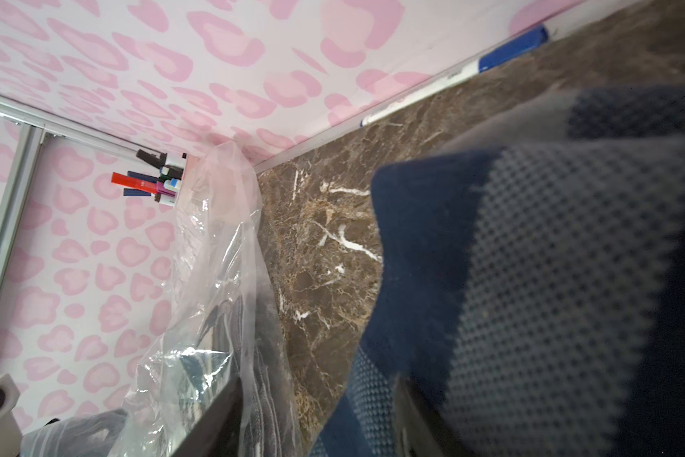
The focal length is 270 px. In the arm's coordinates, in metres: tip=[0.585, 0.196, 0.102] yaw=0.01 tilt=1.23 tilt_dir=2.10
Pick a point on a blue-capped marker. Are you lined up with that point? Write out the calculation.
Blue-capped marker: pixel (512, 49)
Where the gripper would land if lowered straight down: (452, 395)
Error right in the image ≈ 0.079 m
Error up in the image ≈ 0.159 m
Image right, in the arm's axes = (cos(yaw), sin(yaw)) = (cos(0.01), sin(0.01)) = (1.000, 0.010)
Image up, in the arm's axes = (-sin(yaw), cos(yaw)) = (-0.010, 1.000)
Move = error right × image right + error up × image up = 0.079 × (1.000, 0.010) + 0.159 × (-0.010, 1.000) = (0.077, 0.160) m
Goal = tip + move = (0.585, 0.196) + (0.077, 0.160) = (0.662, 0.356) m
Distance to move = √(0.077² + 0.160²) = 0.178 m
Lined up (within 0.02 m)? 0.178 ≥ 0.02, so no
